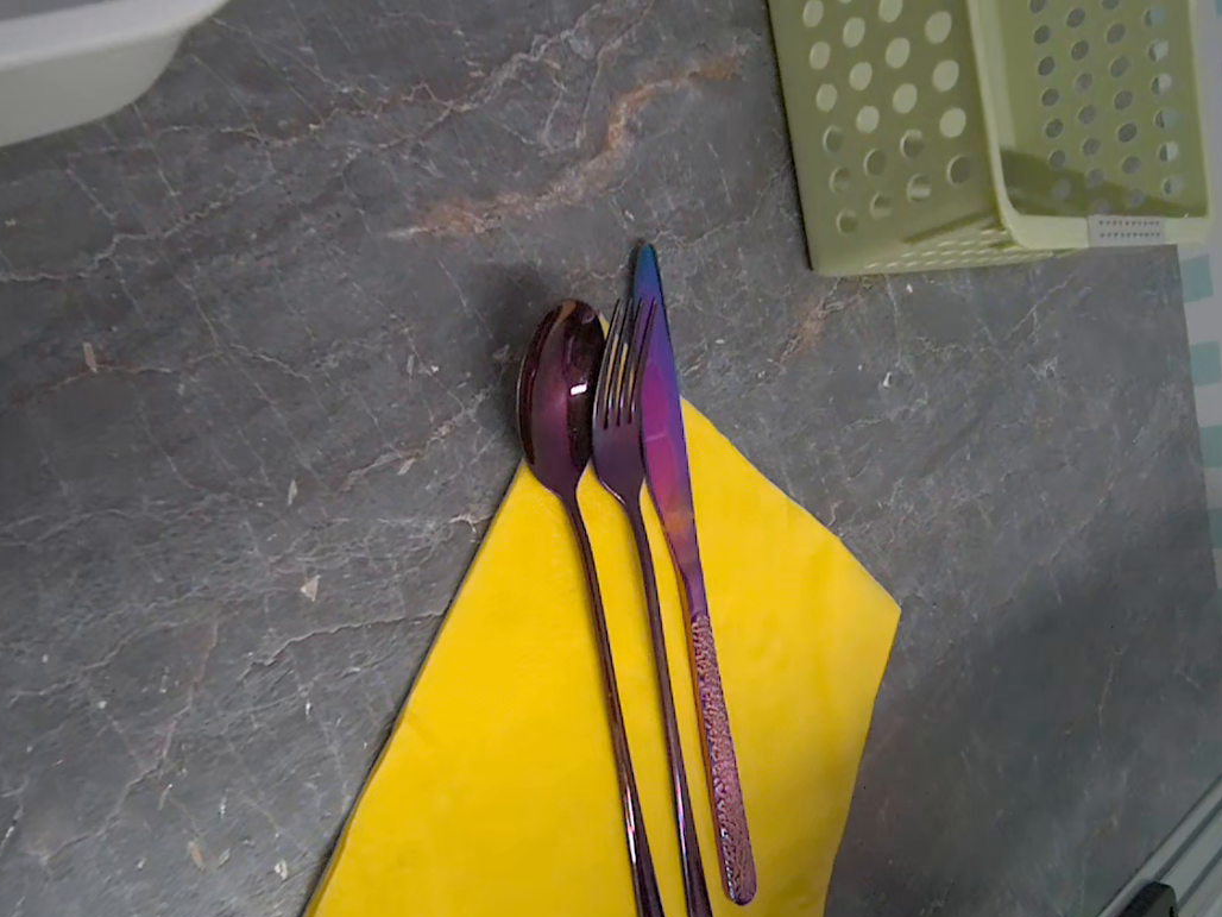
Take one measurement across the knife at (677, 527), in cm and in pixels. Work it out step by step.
True size ≈ 22.1 cm
Opposite edges: (635, 253), (737, 904)
Size in pixels = √((737 − 635)² + (904 − 253)²) = 659 px
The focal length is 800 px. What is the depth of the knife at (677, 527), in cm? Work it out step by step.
Distance = focal length × true size ÷ size in pixels = 800 × 22.1 ÷ 659 = 26.8 cm
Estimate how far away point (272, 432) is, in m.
0.209
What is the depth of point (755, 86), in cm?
32.0
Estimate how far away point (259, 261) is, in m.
0.209
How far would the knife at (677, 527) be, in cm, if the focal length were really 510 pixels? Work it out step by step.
Distance = focal length × true size ÷ size in pixels = 510 × 22.1 ÷ 659 = 17.1 cm
